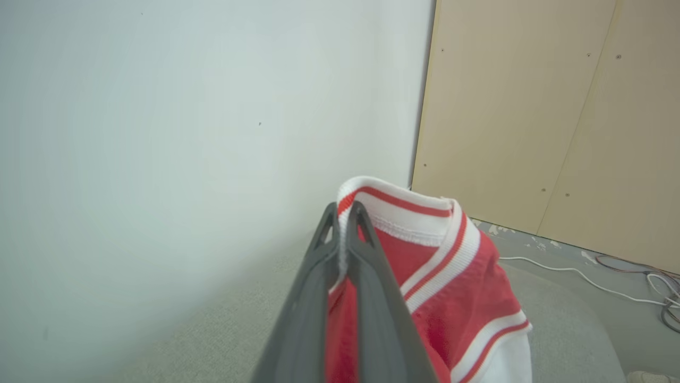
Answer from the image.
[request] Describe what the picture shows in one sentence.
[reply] A dark gripper is holding up a red and white striped piece of fabric, with a pale wall, tan panels and some cables on the floor behind it.
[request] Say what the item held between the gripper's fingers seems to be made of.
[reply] Soft knitted fabric
[request] Under 68 cm from the camera, the pale wall at 186,133?
[reply] Yes.
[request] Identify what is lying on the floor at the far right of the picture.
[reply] It is a tangle of cables, some white and some dark.
